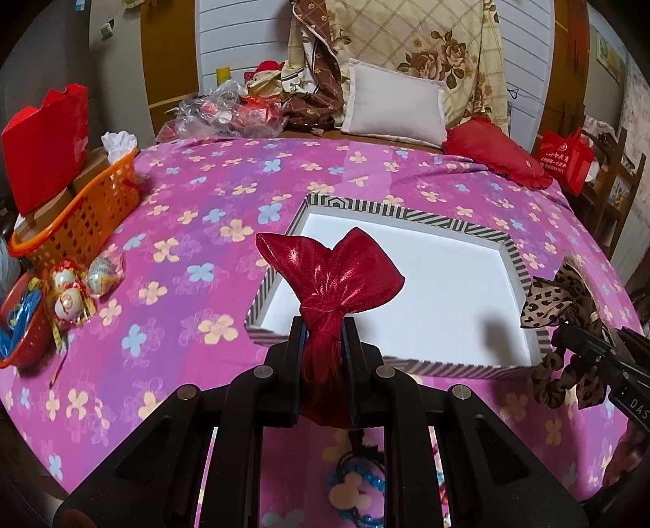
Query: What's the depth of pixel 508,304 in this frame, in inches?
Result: about 10.4 in
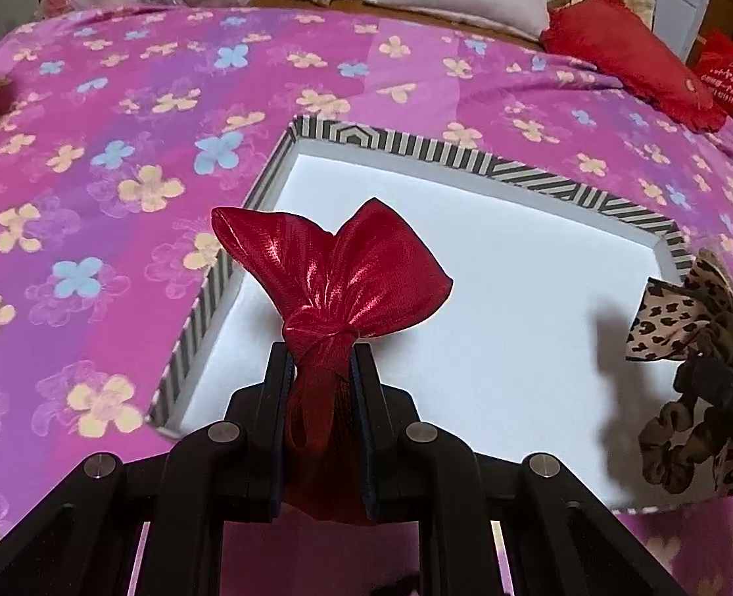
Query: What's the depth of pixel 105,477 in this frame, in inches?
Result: about 2.3 in
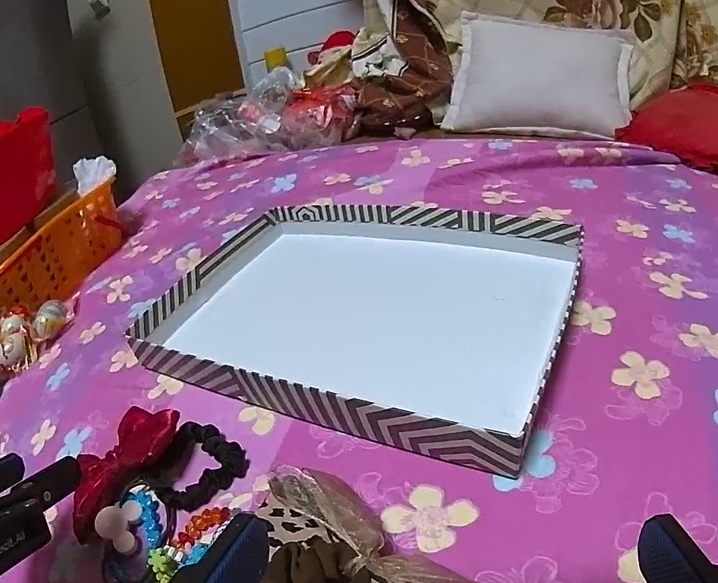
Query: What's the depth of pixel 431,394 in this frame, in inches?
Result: about 10.1 in
